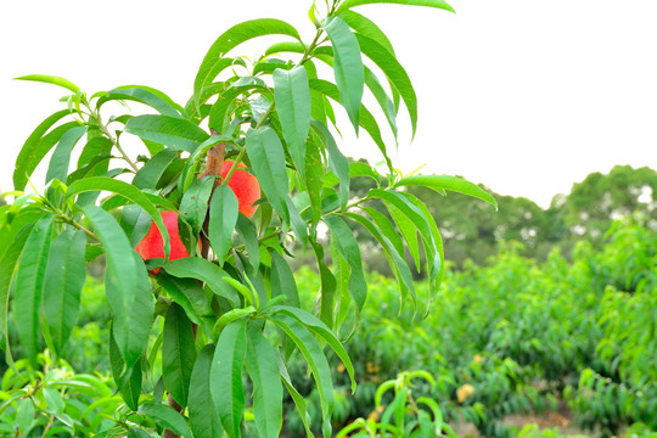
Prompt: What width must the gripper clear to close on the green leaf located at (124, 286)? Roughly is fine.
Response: approximately 4 cm

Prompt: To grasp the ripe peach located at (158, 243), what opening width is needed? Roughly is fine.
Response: approximately 7 cm

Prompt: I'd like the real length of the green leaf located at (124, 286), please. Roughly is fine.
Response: approximately 13 cm

